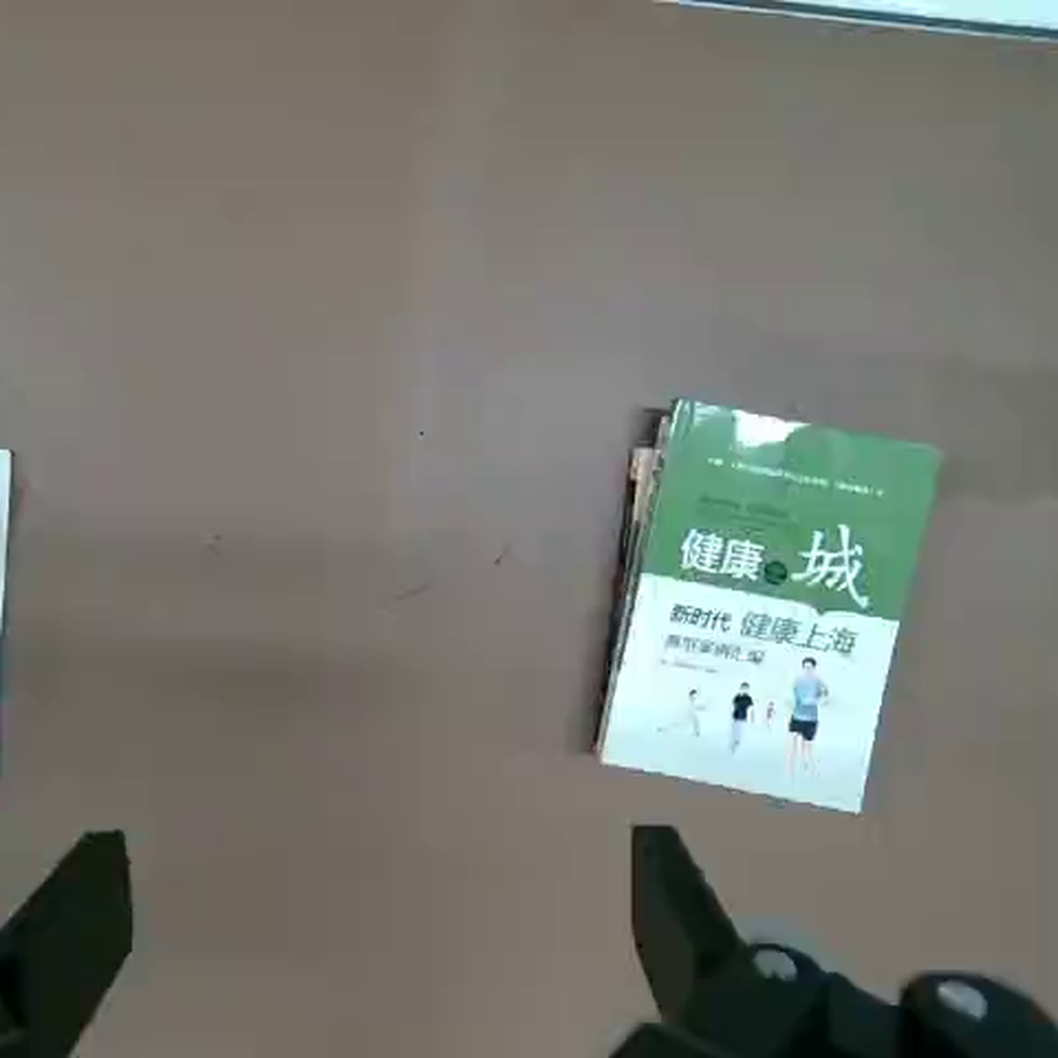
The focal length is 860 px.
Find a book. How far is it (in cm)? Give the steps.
Position in the image: (772, 538)
Opposite edges: (725, 785), (793, 421)
Span in the image = sqrt((793 - 725)^2 + (785 - 421)^2) = 370 px
Real span ≈ 23.9 cm
Depth = focal length * real span / span in the image = 860 * 23.9 / 370 = 55.6 cm
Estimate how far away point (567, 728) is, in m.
0.591
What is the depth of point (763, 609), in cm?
54.4
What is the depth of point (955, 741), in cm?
59.2
